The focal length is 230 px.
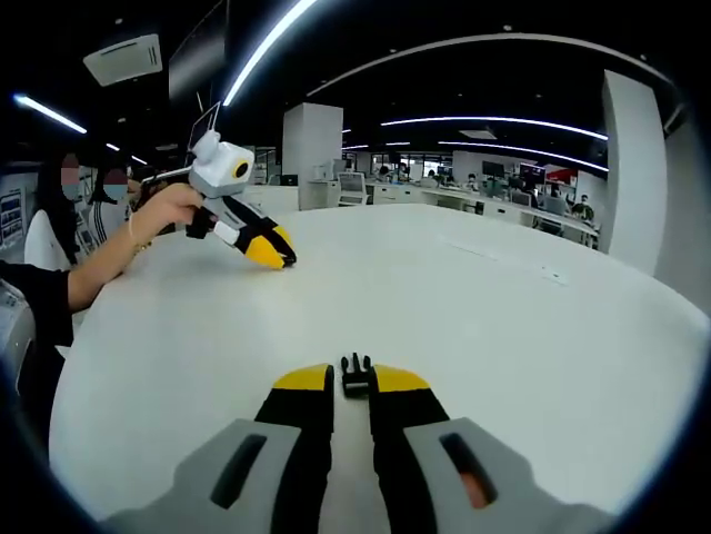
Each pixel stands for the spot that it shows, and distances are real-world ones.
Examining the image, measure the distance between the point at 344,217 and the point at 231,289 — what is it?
439mm

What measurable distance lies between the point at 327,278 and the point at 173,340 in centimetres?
20.2

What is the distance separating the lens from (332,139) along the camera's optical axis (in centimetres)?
458.7

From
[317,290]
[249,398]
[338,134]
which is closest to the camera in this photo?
[249,398]

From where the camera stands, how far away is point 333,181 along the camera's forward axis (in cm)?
385.1

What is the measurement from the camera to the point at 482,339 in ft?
0.659

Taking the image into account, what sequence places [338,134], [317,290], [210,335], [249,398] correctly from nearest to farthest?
1. [249,398]
2. [210,335]
3. [317,290]
4. [338,134]

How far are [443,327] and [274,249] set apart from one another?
222 mm

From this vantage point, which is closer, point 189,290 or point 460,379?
point 460,379

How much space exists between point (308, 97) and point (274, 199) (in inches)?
137.27

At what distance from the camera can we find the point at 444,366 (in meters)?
0.174

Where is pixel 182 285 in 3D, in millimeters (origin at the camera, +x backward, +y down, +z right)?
(-256, 25, -233)

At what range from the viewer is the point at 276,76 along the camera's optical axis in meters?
2.954

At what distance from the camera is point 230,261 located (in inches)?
13.27

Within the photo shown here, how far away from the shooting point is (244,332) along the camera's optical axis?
0.204 meters

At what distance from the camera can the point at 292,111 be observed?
4253 mm

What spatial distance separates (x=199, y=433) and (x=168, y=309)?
0.551ft

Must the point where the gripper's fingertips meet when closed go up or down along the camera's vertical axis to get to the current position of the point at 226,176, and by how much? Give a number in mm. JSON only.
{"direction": "up", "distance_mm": 166}

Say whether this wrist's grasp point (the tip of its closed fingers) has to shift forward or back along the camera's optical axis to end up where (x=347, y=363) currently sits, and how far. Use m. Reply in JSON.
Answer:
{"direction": "forward", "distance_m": 0.042}

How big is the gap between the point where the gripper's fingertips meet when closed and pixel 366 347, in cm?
6.9

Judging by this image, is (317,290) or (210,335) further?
(317,290)

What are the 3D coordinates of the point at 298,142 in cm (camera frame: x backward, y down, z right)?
(-434.8, -260.9, -118.5)

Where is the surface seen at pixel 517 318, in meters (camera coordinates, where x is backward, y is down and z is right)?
(-0.229, 0.062, 0.196)

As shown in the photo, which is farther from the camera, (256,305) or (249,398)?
(256,305)

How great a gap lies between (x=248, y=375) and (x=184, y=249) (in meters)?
0.355

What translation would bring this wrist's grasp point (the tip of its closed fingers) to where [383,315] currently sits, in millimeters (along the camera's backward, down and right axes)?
(-110, -6, 19)

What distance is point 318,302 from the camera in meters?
0.255
